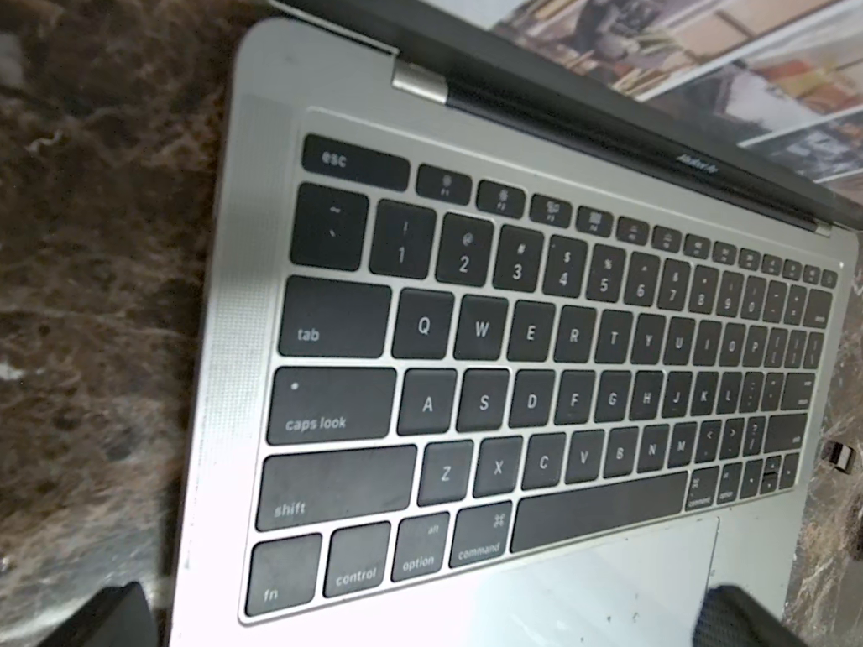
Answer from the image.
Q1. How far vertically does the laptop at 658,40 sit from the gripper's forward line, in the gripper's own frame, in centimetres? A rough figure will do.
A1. Up 8 centimetres.

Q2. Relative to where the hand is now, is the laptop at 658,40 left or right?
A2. Right.

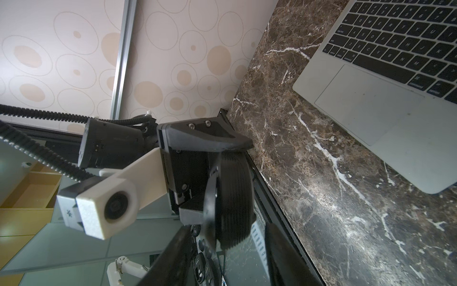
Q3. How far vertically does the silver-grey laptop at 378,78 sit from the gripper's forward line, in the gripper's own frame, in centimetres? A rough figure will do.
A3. Up 6 centimetres.

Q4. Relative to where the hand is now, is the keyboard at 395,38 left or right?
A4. Right.

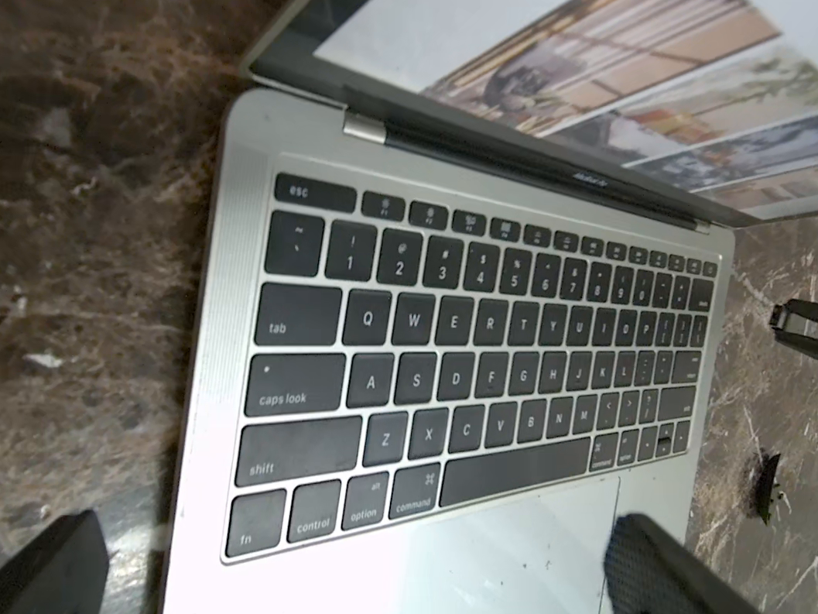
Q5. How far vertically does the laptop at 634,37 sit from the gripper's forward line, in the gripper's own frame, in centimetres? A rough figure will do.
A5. Up 8 centimetres.

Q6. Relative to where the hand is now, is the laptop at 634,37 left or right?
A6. Right.

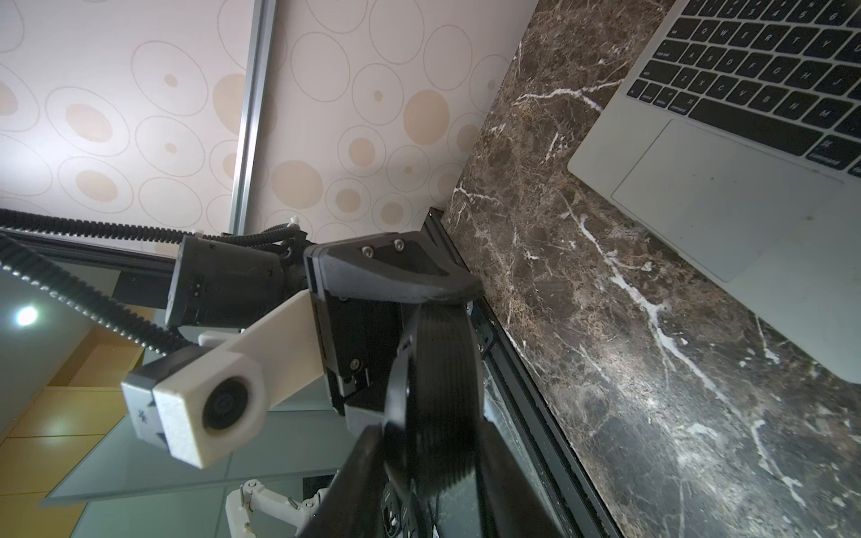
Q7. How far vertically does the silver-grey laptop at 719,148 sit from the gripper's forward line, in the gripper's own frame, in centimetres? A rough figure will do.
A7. Up 6 centimetres.

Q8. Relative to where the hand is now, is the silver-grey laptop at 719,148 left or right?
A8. Right.

